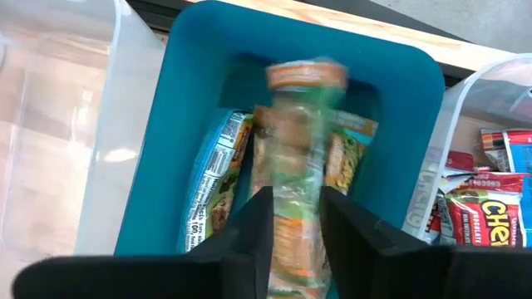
What's the approach-axis offset to the green-and-brown bar seen at (297,158) from the fingertips?
=> around 0.040 meters
how far left right up down to get on the green-and-brown bar seen at (297,158)
=> right: 0.004 meters and up: 0.000 meters
